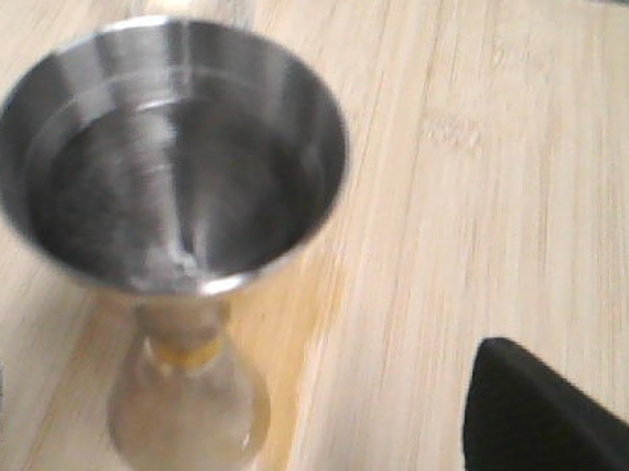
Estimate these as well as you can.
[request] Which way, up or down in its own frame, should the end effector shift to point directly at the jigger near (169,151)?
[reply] Move up.
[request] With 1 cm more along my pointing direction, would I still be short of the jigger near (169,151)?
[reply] yes
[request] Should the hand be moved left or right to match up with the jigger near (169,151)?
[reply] Left, as far as I can tell.
